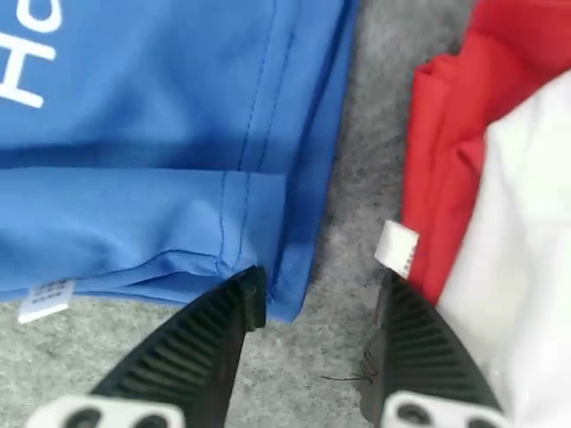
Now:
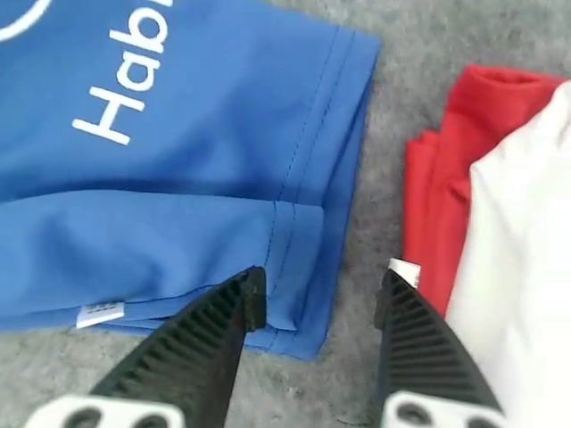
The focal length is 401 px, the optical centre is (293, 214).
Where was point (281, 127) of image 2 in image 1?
[232, 67]
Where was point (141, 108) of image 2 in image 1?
[51, 56]
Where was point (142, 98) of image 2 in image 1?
[50, 42]
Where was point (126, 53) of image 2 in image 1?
out of view
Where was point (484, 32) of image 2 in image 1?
out of view
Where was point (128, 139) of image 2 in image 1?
[40, 100]
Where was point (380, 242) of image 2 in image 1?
[377, 196]
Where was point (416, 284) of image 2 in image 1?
[412, 257]
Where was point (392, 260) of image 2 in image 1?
[388, 224]
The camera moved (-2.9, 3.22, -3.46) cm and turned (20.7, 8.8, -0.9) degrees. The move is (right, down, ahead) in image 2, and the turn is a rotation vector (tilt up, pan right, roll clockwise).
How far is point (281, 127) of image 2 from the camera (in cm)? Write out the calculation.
In image 1: (232, 67)
Lens distortion: small
With the camera's turn undone = (232, 67) rotated by (-20.7, -8.8, 0.9) degrees = (174, 215)
Disparity in x = 174 - 281 = -107 px
Pixels from centre = 174 - 293 = -119 px
Depth = (focal length × move right - pixels from centre × move ahead) / disparity = (401 × (-2.9) - (-119) × (-3.46)) / (-107) = (-1162.9 - 411.74) / (-107) = -1574.64 / (-107) = 14.7 cm
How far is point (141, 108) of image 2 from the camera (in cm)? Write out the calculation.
In image 1: (51, 56)
Lens distortion: small
With the camera's turn undone = (51, 56) rotated by (-20.7, -8.8, 0.9) degrees = (-17, 196)
Disparity in x = -17 - 141 = -158 px
Pixels from centre = -17 - 293 = -310 px
Depth = (focal length × move right - pixels from centre × move ahead) / disparity = (401 × (-2.9) - (-310) × (-3.46)) / (-158) = (-1162.9 - 1072.6) / (-158) = -2235.5 / (-158) = 14.1 cm
